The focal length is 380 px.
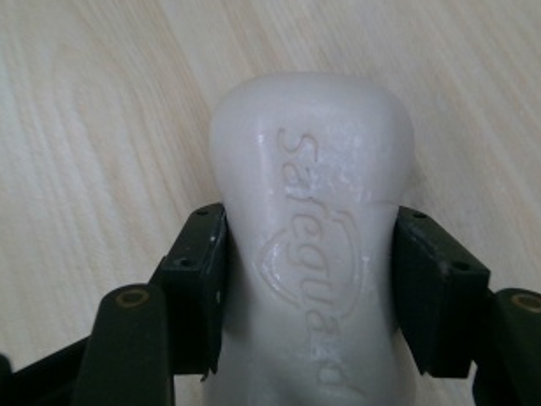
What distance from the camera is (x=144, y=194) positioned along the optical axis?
12.3 cm

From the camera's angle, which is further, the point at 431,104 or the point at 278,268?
the point at 431,104

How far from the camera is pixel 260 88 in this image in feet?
0.261

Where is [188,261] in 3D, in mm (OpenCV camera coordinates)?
(-15, 11, 70)

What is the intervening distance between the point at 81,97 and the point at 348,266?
10.6cm

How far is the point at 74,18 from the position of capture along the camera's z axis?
13.0 centimetres

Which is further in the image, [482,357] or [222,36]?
[222,36]

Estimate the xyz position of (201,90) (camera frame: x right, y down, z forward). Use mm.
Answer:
(-23, -38, 128)

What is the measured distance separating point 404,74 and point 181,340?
11.2 centimetres

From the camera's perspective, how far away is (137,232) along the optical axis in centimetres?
12.2

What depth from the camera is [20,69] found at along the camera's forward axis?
12.7 centimetres

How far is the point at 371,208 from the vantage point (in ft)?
0.250

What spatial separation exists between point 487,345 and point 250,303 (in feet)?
0.139

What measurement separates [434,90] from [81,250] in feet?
0.423

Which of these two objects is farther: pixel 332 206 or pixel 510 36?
pixel 510 36

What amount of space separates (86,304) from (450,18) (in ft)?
0.514

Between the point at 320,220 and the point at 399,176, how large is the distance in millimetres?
21

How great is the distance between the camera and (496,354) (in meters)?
0.061

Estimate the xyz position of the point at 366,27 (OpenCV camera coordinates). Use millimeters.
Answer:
(33, -62, 134)

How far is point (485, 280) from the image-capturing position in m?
0.065

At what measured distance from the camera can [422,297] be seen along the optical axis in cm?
7.3
